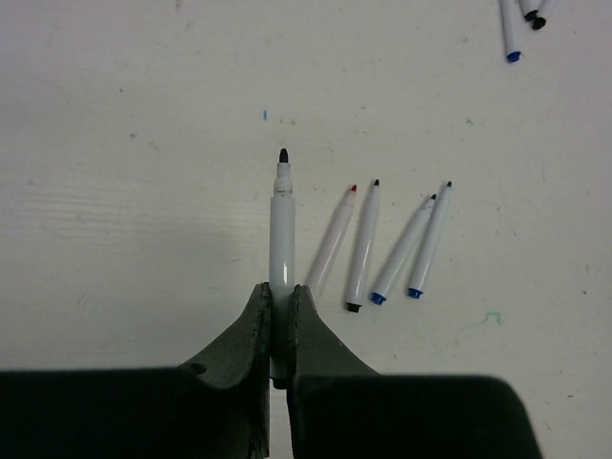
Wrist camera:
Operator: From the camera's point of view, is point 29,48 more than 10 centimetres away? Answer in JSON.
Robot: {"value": true}
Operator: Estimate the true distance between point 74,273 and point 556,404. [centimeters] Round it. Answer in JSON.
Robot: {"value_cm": 34}
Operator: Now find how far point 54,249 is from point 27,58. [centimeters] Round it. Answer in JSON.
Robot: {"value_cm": 10}
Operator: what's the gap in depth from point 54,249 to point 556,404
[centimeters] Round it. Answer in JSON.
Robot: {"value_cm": 9}
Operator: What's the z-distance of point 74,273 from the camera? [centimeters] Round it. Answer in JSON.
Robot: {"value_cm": 19}
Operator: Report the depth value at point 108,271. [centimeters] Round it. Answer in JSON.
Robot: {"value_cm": 20}
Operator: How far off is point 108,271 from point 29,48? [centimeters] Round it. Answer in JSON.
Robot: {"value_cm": 12}
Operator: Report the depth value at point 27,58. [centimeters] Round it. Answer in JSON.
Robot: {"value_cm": 19}
